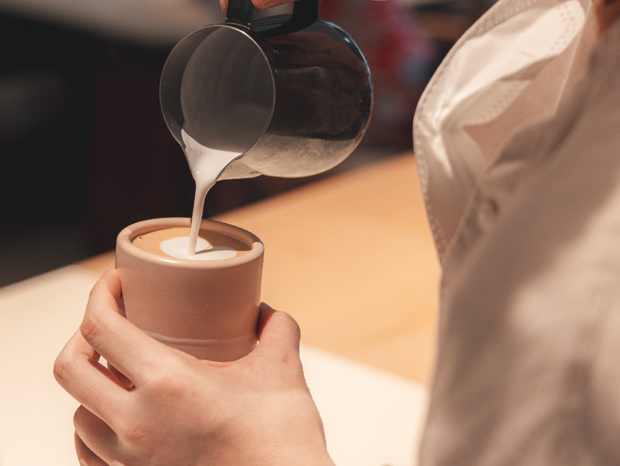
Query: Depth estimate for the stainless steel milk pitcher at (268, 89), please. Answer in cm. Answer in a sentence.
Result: The stainless steel milk pitcher at (268, 89) is at a depth of 67.1 centimetres.
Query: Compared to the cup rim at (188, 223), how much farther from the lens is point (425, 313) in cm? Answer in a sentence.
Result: The front-to-back separation from the cup rim at (188, 223) back to point (425, 313) is 26.7 centimetres.
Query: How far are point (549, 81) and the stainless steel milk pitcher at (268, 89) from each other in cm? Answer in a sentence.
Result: distance from point (549, 81) to the stainless steel milk pitcher at (268, 89) is roughly 17.0 centimetres
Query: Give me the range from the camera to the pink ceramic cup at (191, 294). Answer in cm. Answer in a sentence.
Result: The z-distance from the camera to the pink ceramic cup at (191, 294) is 64.3 centimetres.
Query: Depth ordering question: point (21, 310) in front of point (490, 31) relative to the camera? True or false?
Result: False.
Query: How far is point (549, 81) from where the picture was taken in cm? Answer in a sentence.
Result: Looking through the camera, point (549, 81) is about 71.9 centimetres away.
